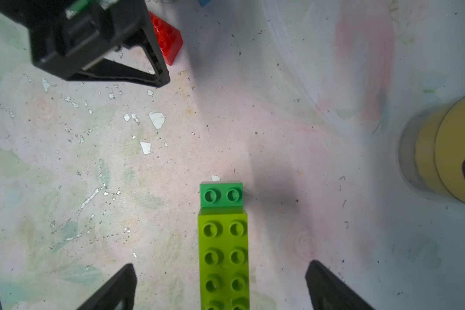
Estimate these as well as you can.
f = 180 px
Lining up with the green brick @ x=219, y=194 — what's the left/right and up/down move for the gripper (m)? Count right and down as positive.
[0.000, -0.014]
The green brick @ x=219, y=194: still ahead of the fingertips after they advance 0.02 metres in the direction they face? (Y/N)
Y
